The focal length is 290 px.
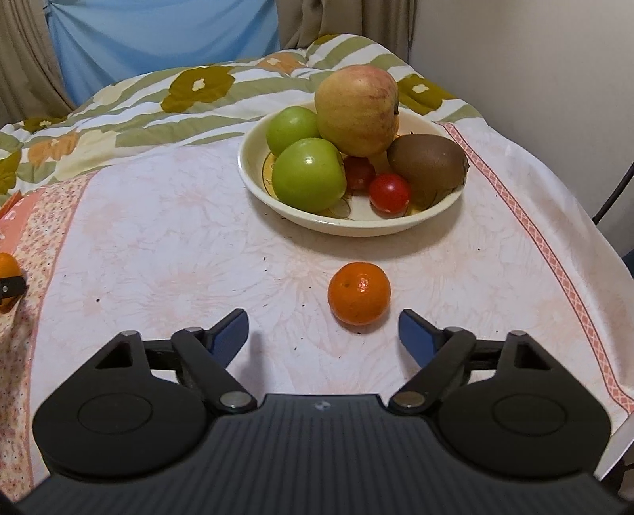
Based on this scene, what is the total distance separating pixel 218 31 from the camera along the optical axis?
107.1cm

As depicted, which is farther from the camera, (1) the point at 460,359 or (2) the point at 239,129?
(2) the point at 239,129

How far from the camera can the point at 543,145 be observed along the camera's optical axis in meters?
0.68

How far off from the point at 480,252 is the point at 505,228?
47 millimetres

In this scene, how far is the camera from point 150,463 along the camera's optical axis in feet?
0.11

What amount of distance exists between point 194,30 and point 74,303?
1.42 m

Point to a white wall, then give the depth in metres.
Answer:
[534,59], 0.575 metres

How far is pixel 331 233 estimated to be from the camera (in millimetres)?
201

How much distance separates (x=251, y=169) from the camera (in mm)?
239

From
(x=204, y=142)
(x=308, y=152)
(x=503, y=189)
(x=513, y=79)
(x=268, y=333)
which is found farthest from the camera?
(x=513, y=79)

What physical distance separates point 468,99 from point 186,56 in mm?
1287

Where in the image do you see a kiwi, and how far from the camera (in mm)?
(426, 168), 198 mm

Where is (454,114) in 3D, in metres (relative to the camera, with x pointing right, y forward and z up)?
(0.341, 0.651, 0.338)

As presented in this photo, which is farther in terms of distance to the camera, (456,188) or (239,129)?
(239,129)

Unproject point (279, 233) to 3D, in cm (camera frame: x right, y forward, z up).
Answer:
(-3.1, 22.2, 0.9)

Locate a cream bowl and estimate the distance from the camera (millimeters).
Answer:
[317, 221], 186 millimeters

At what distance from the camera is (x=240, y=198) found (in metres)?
0.25

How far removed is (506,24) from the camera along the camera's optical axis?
602mm

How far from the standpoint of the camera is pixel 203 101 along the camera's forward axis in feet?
2.42

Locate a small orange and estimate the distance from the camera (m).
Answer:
[358, 294], 0.160 m

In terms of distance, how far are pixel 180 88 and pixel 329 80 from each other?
2.802 ft

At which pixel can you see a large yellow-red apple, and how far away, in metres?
(356, 111), 0.182 metres
